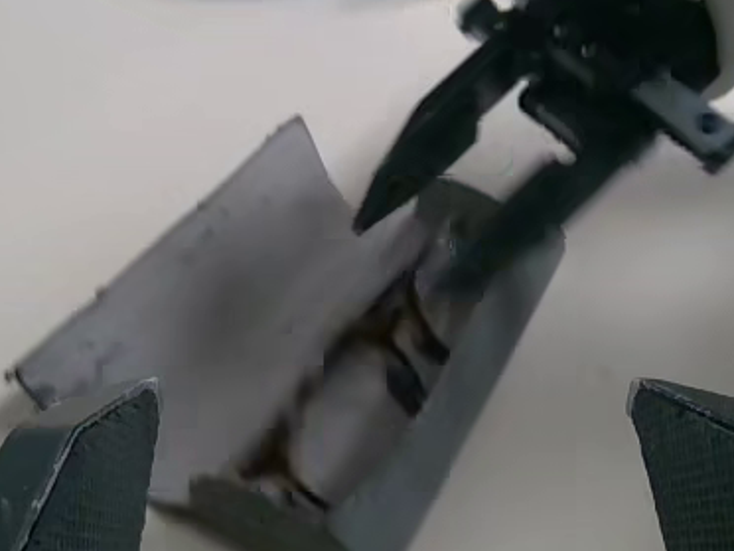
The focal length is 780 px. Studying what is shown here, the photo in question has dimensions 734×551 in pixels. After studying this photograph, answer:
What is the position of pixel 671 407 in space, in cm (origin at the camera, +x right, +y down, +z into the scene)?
(3.6, 1.6, 9.3)

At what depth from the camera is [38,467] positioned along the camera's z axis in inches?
2.67

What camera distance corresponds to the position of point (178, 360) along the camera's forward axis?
0.255 metres

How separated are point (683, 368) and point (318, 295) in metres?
0.126

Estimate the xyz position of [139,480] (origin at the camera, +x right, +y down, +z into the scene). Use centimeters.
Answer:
(-2.7, 2.5, 9.1)

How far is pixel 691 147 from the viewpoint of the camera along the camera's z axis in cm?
22.8

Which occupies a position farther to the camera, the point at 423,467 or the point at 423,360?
the point at 423,360

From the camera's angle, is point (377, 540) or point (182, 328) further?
point (182, 328)

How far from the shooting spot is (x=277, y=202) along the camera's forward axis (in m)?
0.297

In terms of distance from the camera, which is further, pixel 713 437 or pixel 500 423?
pixel 500 423

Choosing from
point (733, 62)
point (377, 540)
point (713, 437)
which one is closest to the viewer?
point (713, 437)

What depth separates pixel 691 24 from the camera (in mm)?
232

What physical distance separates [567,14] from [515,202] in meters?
0.057

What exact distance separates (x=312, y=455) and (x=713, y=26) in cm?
16.9

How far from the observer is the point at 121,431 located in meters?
0.085

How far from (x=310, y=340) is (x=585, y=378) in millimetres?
91

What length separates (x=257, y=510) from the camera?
0.623 ft

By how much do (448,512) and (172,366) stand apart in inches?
3.94

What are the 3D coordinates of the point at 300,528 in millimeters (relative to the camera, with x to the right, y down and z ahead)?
(-16, 61, 185)

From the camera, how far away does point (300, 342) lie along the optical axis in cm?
26.7

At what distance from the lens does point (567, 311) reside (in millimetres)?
282

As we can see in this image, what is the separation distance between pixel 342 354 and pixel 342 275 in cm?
3.9

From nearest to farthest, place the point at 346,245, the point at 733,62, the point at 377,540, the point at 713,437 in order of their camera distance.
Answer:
1. the point at 713,437
2. the point at 377,540
3. the point at 733,62
4. the point at 346,245
